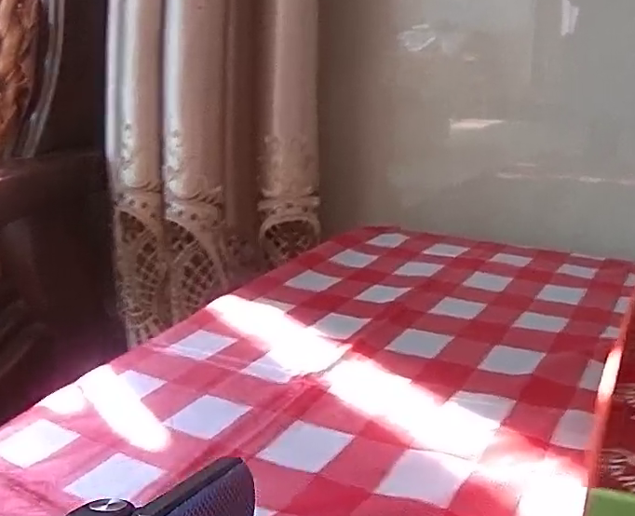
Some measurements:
**Range to the desk at (392,399) in centimeters? Answer in JSON.**
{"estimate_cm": 33.6}

**The spot at (132,492) and the spot at (209,240): which one is nearer to the camera? Answer in JSON.**
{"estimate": "spot at (132,492)"}

**How far into the scene is the spot at (79,114), counting from the camera in centimeters? Answer in JSON.**
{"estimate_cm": 72.6}

